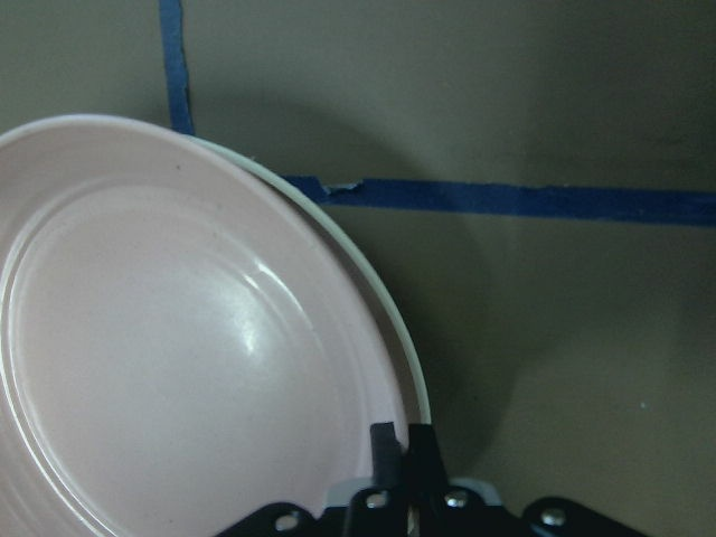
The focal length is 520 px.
Along the camera's viewing axis, the surface at column 90, row 233 is 19 centimeters out.
The surface at column 297, row 222 appears at a camera distance of 15 centimeters.
Of the surface at column 634, row 260 and the surface at column 17, row 119, the more remote from the camera is the surface at column 17, row 119.
The range from the camera to the surface at column 351, row 73 is 17 centimeters.
